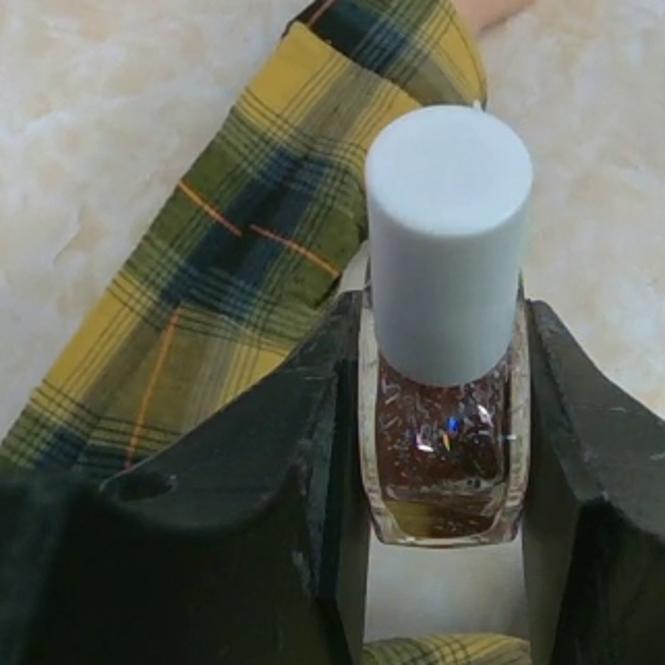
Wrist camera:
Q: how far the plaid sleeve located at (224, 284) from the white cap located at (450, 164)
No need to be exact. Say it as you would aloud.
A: Twenty-seven centimetres
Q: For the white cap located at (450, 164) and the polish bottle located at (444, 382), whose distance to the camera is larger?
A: The polish bottle
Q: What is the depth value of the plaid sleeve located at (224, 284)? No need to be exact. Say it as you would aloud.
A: Thirty-four centimetres
